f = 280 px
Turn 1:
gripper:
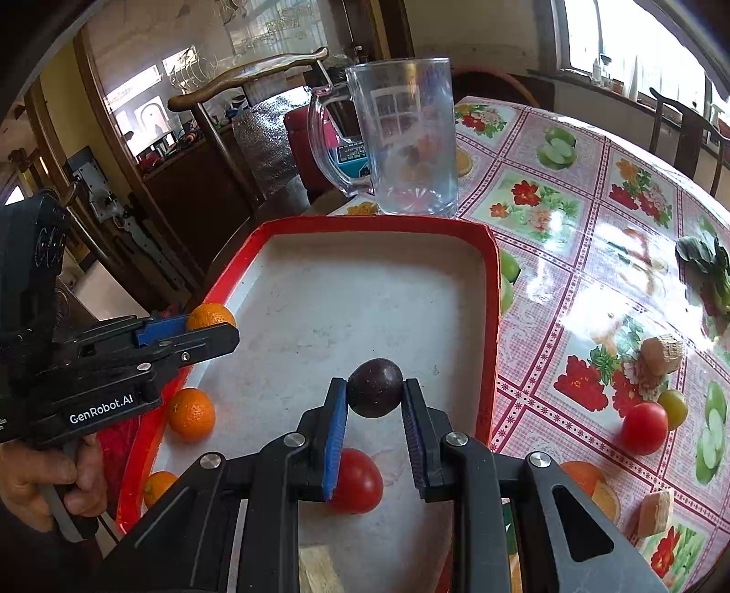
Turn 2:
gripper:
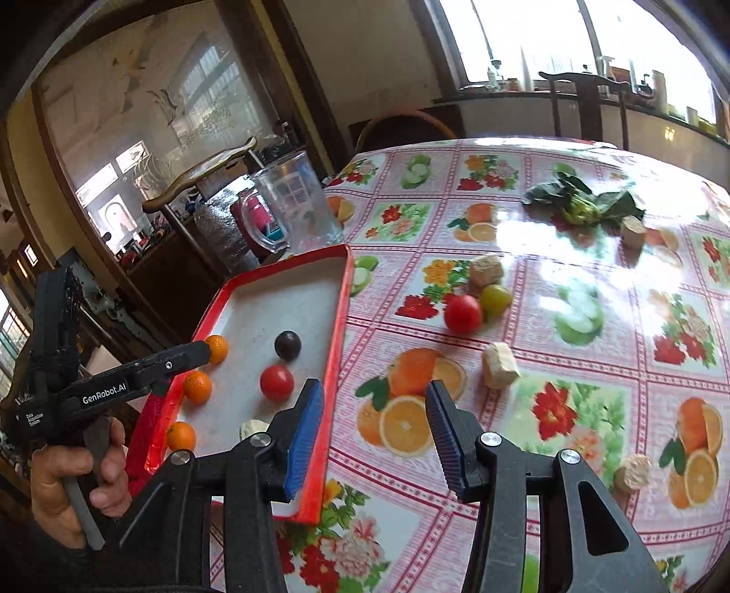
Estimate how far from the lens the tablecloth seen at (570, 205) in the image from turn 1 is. 8.7 inches
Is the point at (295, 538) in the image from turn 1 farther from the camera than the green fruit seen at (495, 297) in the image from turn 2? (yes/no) no
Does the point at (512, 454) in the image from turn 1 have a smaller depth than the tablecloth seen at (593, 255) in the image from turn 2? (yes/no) yes
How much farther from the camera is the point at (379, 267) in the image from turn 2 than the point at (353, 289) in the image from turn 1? 4.9 inches
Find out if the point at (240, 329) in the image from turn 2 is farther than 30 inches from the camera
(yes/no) no
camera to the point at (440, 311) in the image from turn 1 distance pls 7.1 inches
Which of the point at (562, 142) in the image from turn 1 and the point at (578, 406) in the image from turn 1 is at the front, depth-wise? the point at (578, 406) in the image from turn 1
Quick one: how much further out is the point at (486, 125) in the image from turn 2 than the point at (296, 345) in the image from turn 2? 36.6 inches
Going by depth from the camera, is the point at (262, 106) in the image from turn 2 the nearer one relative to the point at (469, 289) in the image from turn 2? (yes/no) no
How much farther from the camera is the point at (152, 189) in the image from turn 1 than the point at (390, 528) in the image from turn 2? 22.7 inches
